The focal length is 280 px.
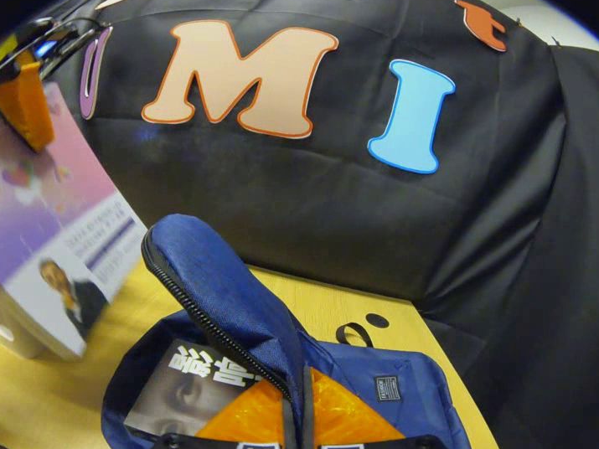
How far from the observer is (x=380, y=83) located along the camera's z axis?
0.491 metres

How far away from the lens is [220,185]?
0.565 meters

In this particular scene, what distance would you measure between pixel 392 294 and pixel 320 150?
0.434 meters

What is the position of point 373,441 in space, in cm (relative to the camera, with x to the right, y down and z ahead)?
(2.6, 8.5, 6.1)

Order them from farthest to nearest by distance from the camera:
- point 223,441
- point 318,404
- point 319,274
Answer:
point 319,274
point 318,404
point 223,441

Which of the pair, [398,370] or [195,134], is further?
[195,134]

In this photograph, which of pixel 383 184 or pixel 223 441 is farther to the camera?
pixel 383 184

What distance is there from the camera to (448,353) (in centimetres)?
66.7

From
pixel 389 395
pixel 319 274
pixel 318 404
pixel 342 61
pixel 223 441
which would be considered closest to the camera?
pixel 223 441

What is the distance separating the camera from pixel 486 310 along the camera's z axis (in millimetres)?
643

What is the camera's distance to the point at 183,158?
1.791ft

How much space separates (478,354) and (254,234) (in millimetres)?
844

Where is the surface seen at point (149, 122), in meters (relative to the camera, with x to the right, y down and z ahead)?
(-0.341, -0.278, 0.511)

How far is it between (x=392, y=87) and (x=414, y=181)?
246mm

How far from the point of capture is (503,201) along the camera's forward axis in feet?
1.866

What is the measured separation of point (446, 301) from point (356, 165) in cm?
48.8

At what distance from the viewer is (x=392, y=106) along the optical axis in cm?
50.7

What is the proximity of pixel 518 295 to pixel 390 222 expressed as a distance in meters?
0.530

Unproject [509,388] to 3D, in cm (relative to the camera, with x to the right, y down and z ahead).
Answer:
(65.7, 54.0, 47.9)

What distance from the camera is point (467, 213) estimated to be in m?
0.574

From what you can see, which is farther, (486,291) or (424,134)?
(486,291)

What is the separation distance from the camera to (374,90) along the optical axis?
19.55 inches

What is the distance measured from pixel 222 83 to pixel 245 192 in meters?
0.282
